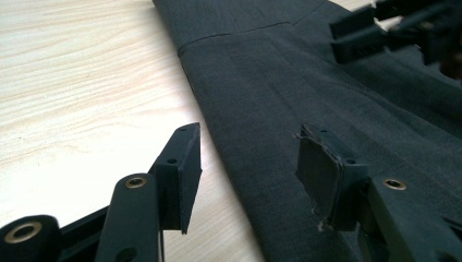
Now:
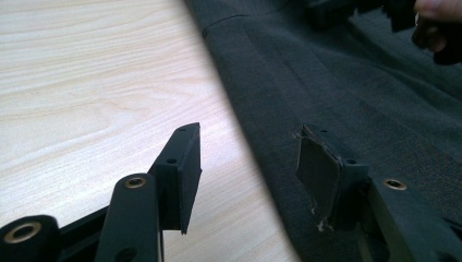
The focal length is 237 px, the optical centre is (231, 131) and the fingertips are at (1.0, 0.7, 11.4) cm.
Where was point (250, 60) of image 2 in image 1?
[233, 86]
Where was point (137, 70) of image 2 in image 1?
[101, 103]
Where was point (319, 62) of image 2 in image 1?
[306, 84]
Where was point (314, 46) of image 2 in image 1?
[300, 67]
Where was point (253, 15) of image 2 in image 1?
[235, 33]
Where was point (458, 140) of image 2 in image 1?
[449, 166]
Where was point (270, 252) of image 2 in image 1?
out of view
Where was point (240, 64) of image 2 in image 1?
[223, 91]
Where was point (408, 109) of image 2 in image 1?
[395, 136]
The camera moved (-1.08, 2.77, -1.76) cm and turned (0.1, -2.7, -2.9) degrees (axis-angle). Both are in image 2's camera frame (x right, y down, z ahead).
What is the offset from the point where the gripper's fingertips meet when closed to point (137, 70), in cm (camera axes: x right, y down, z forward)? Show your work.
Same point in image 1: (101, 103)
Lens distortion: small
Corrected for the turn = (101, 103) rotated by (-0.1, 2.7, 2.9) degrees = (117, 98)
Shift in y = 98 − 70 = 28 px
Pixels from centre = 98 − 131 = -33 px
Depth = (focal length × move down − pixels from centre × move ahead) ÷ shift = (237 × 2.77 − (-33) × (-1.76)) ÷ 28 = (656.49 − 58.08) ÷ 28 = 598.41 ÷ 28 = 21.4 cm
Right of the camera = (x − centre x) × depth ÷ focal length = (137 − 231) × 21.4 ÷ 237 = -8.5 cm
Down from the camera = (y − centre y) × depth ÷ focal length = (70 − 131) × 21.4 ÷ 237 = -5.5 cm
Offset = (right, down, depth) − fingertips = (-8.5, -5.5, 21.4) − (1.0, 0.7, 11.4) = (-9.5, -6.2, 10.0) cm
If I closed now, would that point be between the fingertips? no
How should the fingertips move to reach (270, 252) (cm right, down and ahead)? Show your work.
Same point in image 1: out of view, so can't triangulate
Estimated depth ≈ 14.5 cm
Right of the camera = (x − centre x) × depth ÷ focal length = (270 − 231) × 14.5 ÷ 237 = 2.4 cm
Down from the camera = (y − centre y) × depth ÷ focal length = (252 − 131) × 14.5 ÷ 237 = 7.4 cm
Offset = (right, down, depth) − fingertips = (2.4, 7.4, 14.5) − (1.0, 0.7, 11.4) = (1.4, 6.7, 3.1) cm
If I closed now, would that point be between the fingertips? no
